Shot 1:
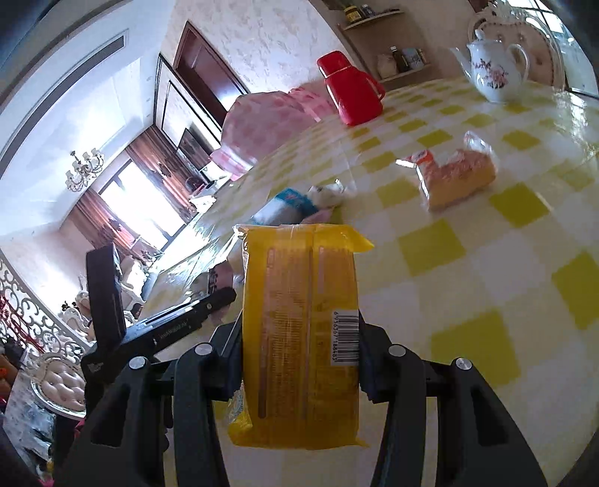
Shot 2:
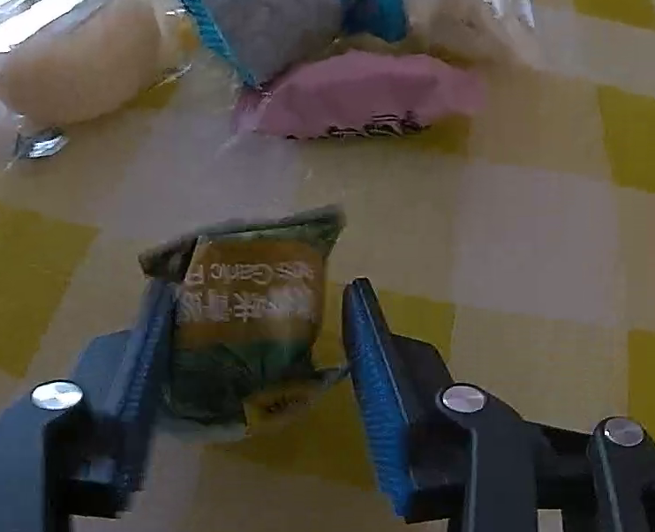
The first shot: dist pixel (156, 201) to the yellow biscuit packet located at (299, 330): 220in
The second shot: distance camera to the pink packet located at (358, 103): 7in
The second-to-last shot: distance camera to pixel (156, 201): 175in
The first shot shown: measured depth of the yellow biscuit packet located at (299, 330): 3in
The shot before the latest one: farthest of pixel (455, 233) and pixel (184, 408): pixel (455, 233)
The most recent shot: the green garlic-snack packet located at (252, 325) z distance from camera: 4in
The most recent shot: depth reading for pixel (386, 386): 3in
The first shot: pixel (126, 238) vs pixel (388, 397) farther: pixel (126, 238)
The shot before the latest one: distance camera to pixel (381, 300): 7in
